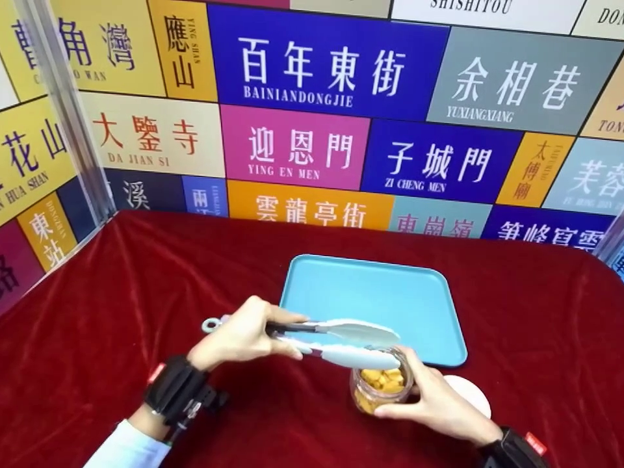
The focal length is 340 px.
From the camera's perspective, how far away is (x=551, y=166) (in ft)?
2.281

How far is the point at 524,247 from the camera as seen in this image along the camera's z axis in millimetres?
765

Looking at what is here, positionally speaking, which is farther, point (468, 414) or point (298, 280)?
point (298, 280)

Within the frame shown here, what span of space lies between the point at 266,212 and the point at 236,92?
0.871 feet

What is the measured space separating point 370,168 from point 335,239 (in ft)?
0.562

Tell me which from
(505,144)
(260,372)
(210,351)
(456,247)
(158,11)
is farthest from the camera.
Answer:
(456,247)

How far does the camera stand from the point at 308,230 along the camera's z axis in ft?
2.565

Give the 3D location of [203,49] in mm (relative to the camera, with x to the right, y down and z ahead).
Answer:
(-192, -328, 621)

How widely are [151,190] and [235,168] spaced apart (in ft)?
0.684

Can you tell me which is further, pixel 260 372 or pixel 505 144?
pixel 505 144

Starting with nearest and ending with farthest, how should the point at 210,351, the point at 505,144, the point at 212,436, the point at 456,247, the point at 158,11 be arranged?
the point at 210,351 < the point at 212,436 < the point at 158,11 < the point at 505,144 < the point at 456,247

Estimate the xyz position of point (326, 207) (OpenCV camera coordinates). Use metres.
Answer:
(0.034, -0.060, 0.793)

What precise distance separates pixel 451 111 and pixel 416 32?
6.24 inches

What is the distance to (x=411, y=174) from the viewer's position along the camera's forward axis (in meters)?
0.734

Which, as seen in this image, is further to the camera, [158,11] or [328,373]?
[158,11]

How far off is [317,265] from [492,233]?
1.452 ft

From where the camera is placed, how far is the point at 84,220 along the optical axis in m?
0.794

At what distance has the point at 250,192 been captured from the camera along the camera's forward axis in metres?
0.789

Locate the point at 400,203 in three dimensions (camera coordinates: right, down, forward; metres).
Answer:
(0.204, -0.070, 0.781)

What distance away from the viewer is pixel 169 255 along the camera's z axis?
668 mm

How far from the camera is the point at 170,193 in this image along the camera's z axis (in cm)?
79.9

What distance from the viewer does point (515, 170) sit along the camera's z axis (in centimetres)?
70.8

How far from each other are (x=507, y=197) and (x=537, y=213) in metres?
0.088
